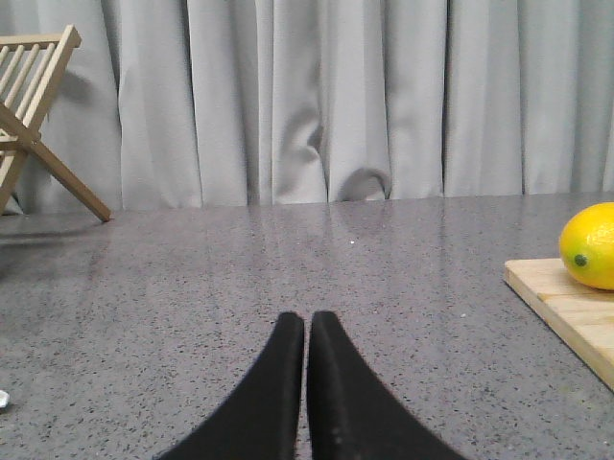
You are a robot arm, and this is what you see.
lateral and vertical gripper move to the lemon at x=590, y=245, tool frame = 198 mm to the right, 66 mm down
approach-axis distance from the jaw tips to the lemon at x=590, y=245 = 199 mm
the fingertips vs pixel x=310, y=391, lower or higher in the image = higher
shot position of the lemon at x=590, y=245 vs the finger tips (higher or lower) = higher
